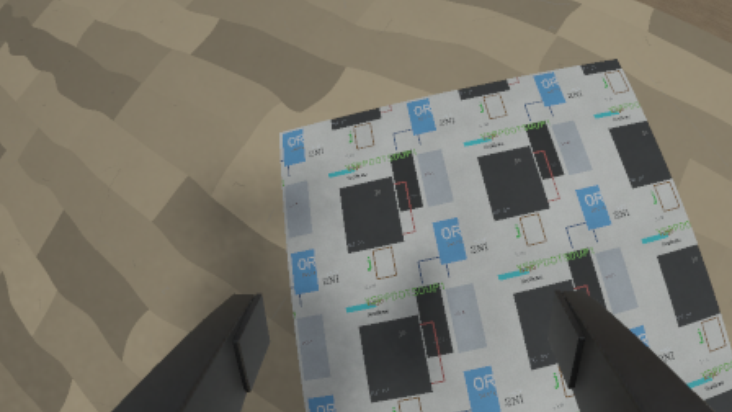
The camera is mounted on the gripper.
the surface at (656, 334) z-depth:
20 cm
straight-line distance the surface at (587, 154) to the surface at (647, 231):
5 cm
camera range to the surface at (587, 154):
25 cm
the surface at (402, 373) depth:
22 cm
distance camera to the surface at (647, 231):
22 cm
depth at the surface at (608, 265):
22 cm
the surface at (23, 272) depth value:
30 cm
